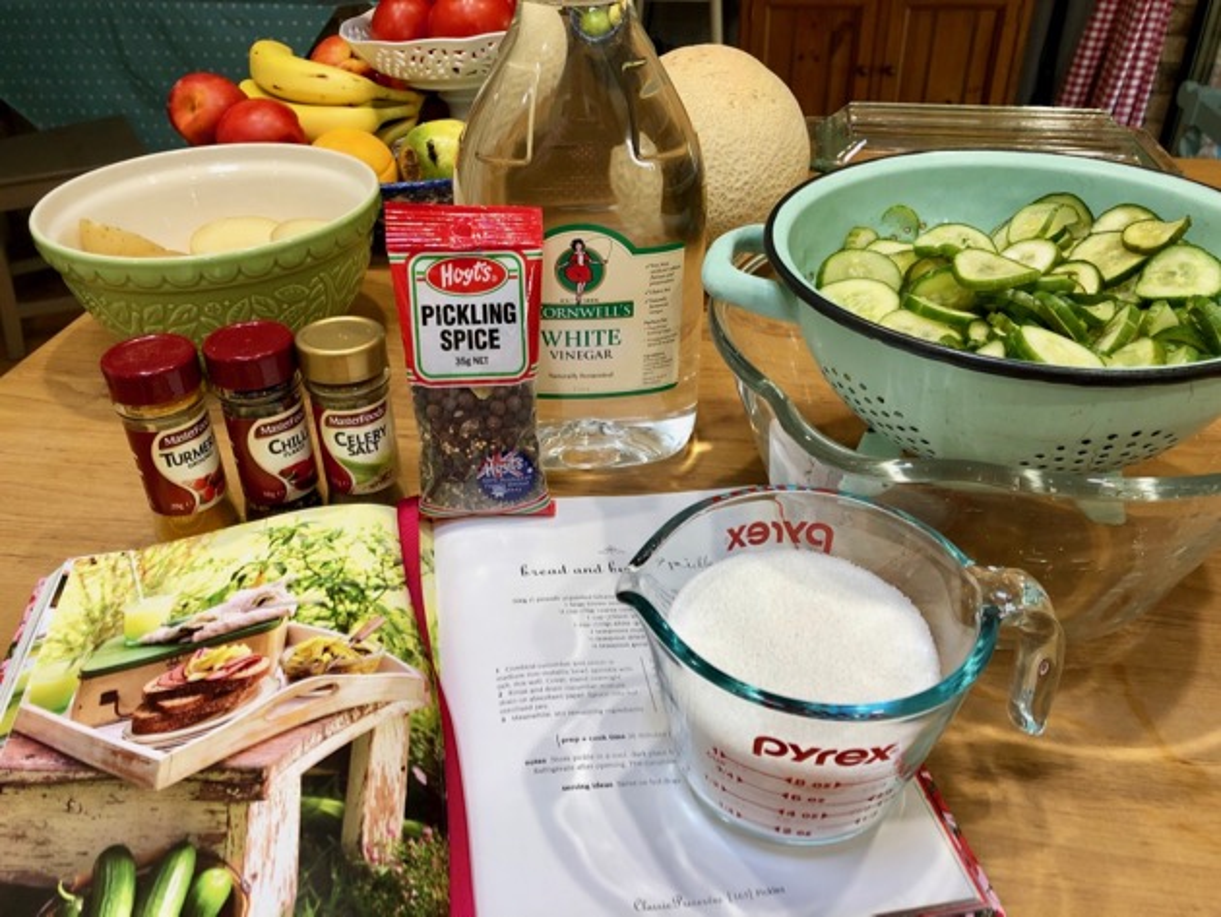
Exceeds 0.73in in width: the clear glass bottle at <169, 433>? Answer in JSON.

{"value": true}

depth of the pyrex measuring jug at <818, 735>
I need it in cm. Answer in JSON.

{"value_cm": 58.9}

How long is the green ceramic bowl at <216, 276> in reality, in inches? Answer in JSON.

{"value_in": 8.4}

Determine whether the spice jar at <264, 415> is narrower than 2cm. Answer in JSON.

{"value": false}

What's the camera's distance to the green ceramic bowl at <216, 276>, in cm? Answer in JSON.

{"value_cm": 85.5}

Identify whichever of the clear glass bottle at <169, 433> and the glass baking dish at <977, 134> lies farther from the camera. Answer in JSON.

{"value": "glass baking dish"}

